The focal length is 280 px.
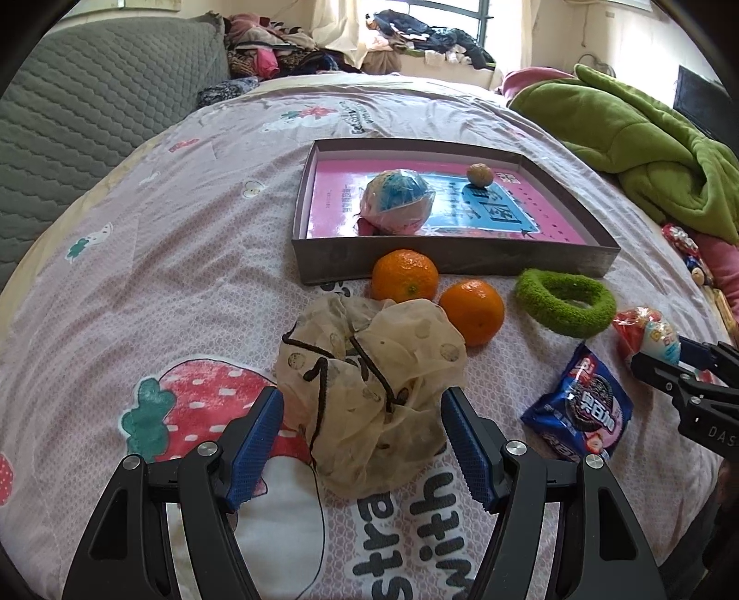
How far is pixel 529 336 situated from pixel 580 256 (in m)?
0.110

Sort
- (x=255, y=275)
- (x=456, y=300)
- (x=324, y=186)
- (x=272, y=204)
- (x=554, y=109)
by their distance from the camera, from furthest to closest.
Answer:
(x=554, y=109)
(x=324, y=186)
(x=272, y=204)
(x=255, y=275)
(x=456, y=300)

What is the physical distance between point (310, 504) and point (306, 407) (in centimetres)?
5.0

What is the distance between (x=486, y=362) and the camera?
15.0 centimetres

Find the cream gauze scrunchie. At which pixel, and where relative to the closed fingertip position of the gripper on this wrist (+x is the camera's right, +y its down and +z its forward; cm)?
[369, 393], offset (0.2, -0.7, -3.1)

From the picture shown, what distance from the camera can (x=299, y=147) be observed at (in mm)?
338

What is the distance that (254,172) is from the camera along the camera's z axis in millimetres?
289

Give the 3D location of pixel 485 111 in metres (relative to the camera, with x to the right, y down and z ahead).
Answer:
(0.336, -0.576, 0.593)

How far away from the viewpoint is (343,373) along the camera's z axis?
9.9 cm

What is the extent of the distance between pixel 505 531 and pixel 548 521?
0.096 metres

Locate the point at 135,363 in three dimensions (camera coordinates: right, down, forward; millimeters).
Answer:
(-147, 30, 137)

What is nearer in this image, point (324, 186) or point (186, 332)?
point (186, 332)

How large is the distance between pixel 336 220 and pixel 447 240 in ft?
0.334

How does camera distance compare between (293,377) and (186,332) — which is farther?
(186,332)

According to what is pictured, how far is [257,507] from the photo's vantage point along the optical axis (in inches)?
4.01

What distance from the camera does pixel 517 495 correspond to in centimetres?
5.4

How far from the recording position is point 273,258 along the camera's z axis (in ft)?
0.667

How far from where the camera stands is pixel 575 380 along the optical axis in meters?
0.118
